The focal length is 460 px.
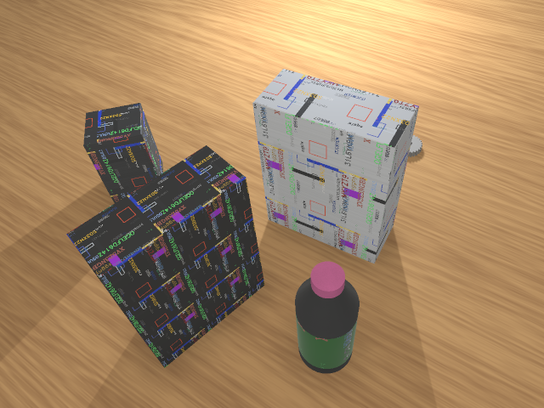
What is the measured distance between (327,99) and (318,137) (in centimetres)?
4.2

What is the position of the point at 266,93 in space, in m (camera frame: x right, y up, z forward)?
(-0.006, 0.119, 0.496)

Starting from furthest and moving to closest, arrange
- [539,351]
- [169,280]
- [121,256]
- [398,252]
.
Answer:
[398,252] > [539,351] > [169,280] > [121,256]

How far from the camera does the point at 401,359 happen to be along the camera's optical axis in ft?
1.68

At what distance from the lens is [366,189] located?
0.49m

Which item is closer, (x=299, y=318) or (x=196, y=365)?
(x=299, y=318)

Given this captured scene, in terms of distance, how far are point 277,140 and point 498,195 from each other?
0.34m

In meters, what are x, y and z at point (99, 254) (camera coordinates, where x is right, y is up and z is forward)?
(-0.142, -0.042, 0.383)

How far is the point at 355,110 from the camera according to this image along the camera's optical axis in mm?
467

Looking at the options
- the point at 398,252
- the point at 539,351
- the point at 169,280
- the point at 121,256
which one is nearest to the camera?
the point at 121,256

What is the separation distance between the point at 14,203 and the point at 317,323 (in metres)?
0.53

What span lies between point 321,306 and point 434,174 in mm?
354

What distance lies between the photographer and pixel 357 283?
22.65 inches

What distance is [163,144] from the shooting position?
0.76 m

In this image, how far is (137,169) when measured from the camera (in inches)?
25.36

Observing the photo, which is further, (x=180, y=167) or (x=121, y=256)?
(x=180, y=167)

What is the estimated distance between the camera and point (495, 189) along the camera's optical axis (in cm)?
65.1

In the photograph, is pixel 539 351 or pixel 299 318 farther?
pixel 539 351

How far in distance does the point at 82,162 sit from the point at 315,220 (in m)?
0.41

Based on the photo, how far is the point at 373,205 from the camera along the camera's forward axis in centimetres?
50.7

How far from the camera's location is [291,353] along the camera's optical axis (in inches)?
20.72

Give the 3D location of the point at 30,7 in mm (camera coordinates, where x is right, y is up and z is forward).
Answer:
(-575, 468, 1101)

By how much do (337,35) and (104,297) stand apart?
66.5cm
